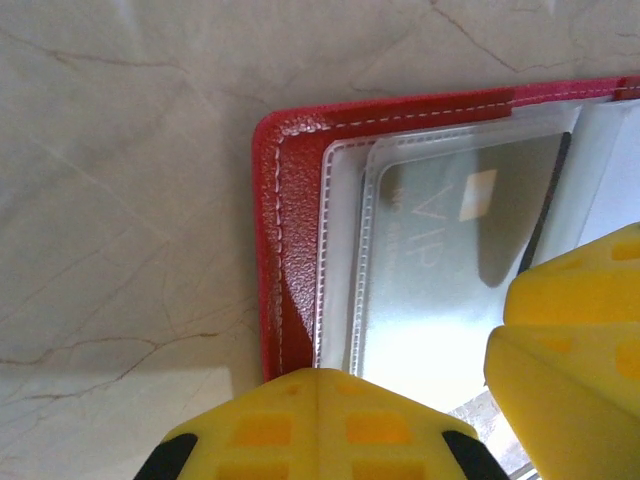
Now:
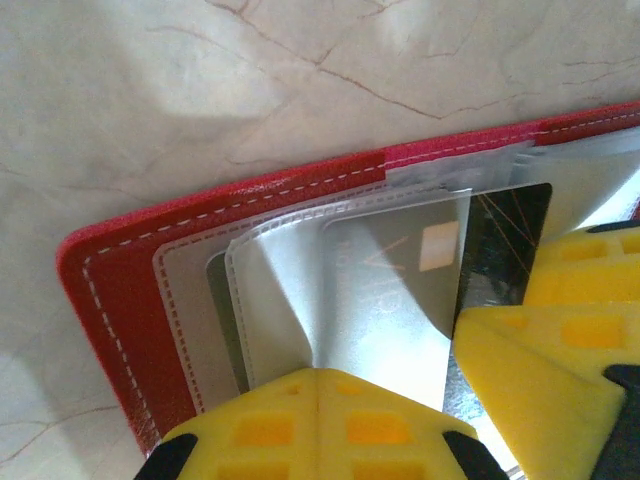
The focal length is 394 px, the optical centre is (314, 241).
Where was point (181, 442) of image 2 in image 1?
on the gripper
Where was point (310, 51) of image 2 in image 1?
out of view
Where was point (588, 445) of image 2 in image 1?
out of view
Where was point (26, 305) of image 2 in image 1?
[164, 209]
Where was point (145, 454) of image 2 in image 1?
[236, 389]
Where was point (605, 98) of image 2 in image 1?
out of view
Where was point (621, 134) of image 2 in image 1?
out of view
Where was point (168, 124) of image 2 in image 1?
[311, 41]
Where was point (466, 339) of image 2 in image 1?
moved
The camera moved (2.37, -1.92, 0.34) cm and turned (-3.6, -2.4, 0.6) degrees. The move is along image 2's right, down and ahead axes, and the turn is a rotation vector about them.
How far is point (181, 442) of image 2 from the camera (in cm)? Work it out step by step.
In image 1: it moves with the camera, so can't triangulate
Depth by eye ≈ 6.1 cm
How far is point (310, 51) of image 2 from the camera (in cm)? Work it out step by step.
In image 1: out of view, so can't triangulate
Depth by eye ≈ 6.3 cm
